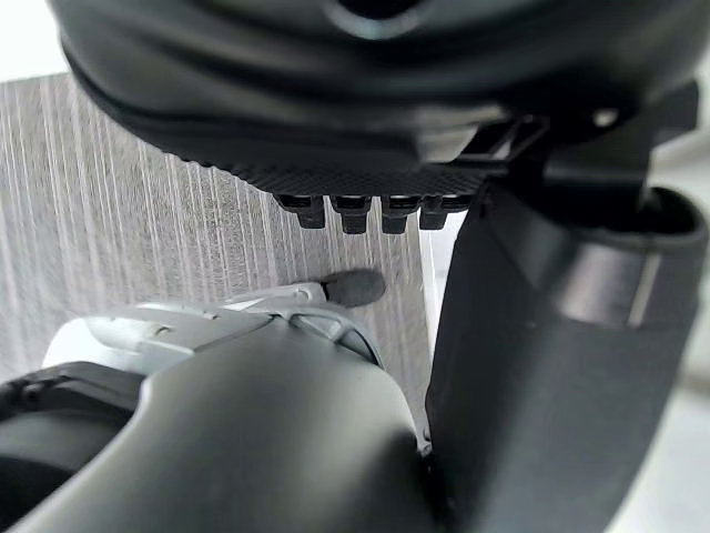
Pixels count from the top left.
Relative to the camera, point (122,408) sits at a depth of 7.4 cm.
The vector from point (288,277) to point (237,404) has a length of 51.8 cm.
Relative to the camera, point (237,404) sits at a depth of 7.5 cm.
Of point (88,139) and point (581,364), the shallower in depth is point (581,364).
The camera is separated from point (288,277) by 57.8 cm.
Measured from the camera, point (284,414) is 7.6 cm away.
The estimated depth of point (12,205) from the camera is 55.5 cm.
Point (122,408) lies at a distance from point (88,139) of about 69.6 cm.
